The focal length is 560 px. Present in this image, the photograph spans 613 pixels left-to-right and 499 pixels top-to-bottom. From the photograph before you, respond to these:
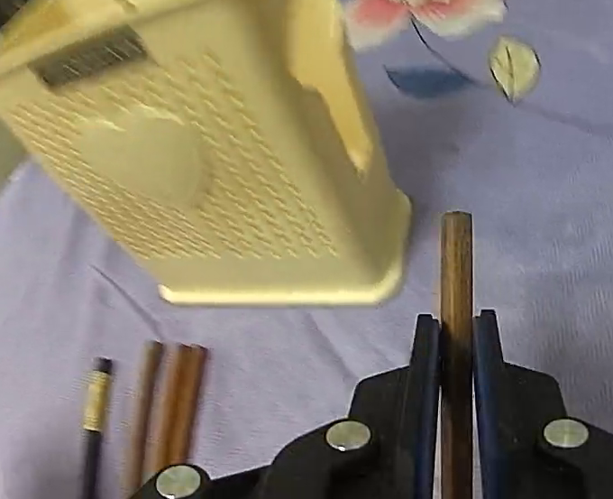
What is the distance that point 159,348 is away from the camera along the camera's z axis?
0.889 ft

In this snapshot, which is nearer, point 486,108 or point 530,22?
point 486,108

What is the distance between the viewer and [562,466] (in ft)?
0.229

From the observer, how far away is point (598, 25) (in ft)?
0.929

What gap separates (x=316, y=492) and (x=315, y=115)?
0.409ft

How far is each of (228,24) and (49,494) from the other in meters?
0.246

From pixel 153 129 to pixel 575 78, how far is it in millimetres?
221

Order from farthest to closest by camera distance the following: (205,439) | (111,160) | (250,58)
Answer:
(205,439)
(111,160)
(250,58)

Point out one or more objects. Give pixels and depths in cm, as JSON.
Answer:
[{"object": "brown chopstick", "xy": [458, 291], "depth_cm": 12.5}]

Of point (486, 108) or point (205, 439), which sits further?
point (486, 108)

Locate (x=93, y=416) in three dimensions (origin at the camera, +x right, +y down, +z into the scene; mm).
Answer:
(-113, 85, 261)

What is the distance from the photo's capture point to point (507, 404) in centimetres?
8.5

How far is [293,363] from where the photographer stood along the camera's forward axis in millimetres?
238

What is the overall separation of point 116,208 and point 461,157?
6.58 inches

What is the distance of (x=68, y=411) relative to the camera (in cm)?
27.4

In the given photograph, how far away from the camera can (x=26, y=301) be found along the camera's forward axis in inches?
13.67

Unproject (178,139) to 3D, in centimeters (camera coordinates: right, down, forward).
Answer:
(-4.4, -3.5, 17.9)

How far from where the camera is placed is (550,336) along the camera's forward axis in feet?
0.631
